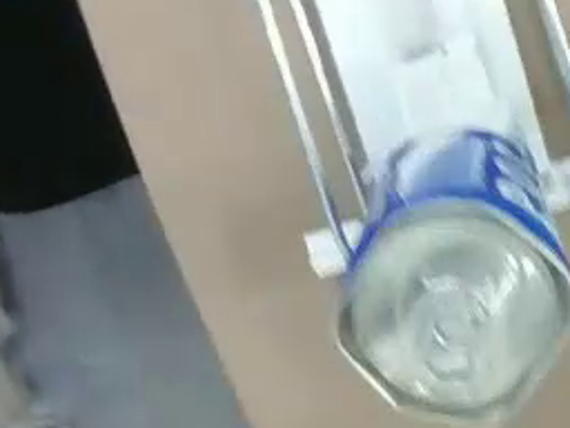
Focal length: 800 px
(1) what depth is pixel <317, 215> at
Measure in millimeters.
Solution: About 319 mm.
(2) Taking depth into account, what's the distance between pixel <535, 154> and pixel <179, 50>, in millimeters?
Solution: About 143 mm.
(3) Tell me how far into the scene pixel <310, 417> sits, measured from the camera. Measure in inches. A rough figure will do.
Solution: About 14 in.
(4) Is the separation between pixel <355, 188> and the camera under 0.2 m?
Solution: No.
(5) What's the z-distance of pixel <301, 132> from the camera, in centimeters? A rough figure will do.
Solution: About 30 cm.
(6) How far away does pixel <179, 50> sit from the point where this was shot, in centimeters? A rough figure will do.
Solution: About 31 cm.
